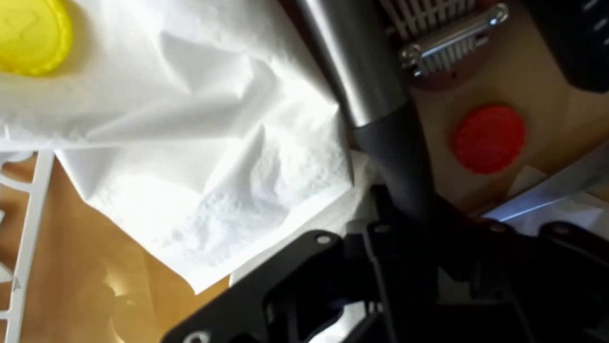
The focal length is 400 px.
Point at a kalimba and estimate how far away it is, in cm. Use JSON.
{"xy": [440, 27], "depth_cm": 14.3}
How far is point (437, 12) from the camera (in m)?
0.140
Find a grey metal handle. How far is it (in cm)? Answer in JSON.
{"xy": [347, 43], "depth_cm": 10.9}
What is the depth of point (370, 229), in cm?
12.7
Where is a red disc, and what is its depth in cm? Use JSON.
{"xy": [488, 138], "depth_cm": 17.9}
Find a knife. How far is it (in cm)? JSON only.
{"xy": [584, 171], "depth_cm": 19.2}
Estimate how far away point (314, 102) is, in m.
0.122
